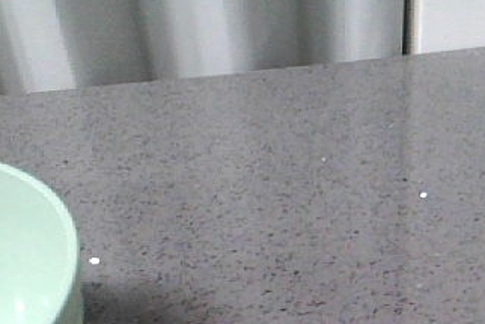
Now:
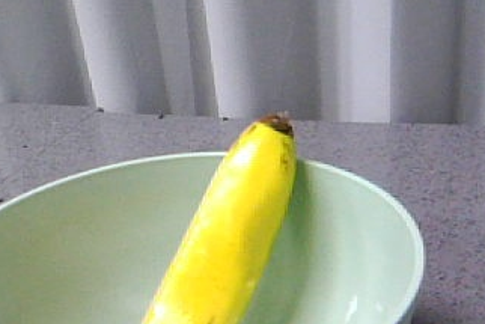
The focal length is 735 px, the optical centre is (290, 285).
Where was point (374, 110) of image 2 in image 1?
[57, 78]
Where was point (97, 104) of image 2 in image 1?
out of view
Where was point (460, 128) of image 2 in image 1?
[151, 85]
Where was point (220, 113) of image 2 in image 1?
out of view
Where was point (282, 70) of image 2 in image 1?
out of view
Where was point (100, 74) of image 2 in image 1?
out of view
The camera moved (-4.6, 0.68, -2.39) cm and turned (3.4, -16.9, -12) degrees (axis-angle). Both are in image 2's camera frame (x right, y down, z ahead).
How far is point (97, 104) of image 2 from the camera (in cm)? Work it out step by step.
Same point in image 1: out of view, so can't triangulate
Depth by eye ≈ 74.1 cm
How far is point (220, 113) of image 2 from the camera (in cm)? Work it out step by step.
Same point in image 1: out of view, so can't triangulate
Depth by eye ≈ 70.3 cm
